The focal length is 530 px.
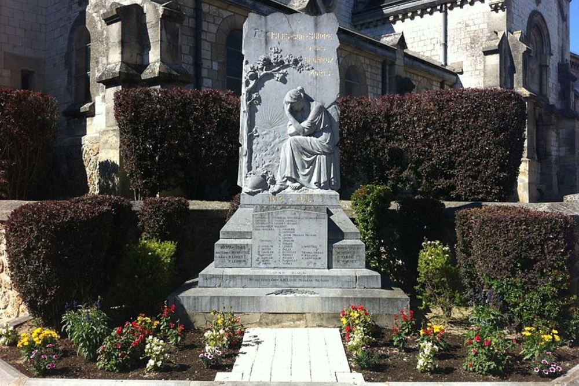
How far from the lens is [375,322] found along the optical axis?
6621mm

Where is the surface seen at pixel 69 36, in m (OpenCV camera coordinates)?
(-6.21, -4.43, 15.09)

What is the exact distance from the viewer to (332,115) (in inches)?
308

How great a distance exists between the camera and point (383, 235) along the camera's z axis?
9500 millimetres

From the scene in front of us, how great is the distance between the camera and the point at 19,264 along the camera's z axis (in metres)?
6.47

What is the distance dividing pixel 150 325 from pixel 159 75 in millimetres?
7361

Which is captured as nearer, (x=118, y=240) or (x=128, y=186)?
(x=118, y=240)

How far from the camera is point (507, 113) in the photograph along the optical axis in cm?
1170

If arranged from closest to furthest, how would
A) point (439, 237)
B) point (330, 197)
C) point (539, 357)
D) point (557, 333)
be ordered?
point (539, 357) < point (557, 333) < point (330, 197) < point (439, 237)

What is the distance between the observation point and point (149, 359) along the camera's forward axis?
5500 millimetres

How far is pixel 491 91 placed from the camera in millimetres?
11930

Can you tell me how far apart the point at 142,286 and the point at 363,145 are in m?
6.72

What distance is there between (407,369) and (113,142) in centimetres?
912

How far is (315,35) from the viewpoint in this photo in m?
7.77

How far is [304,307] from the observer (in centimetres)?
671

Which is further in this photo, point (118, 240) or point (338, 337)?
point (118, 240)

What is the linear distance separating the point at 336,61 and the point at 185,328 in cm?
424

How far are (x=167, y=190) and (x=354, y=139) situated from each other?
4380 mm

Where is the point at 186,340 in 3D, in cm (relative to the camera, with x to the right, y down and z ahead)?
(-120, 172, 622)

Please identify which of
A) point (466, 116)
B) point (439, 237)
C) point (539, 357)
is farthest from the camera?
point (466, 116)

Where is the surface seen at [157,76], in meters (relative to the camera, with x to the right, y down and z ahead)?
(-2.95, -2.60, 11.95)

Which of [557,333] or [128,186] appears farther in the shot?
[128,186]

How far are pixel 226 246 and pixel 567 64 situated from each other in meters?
27.4
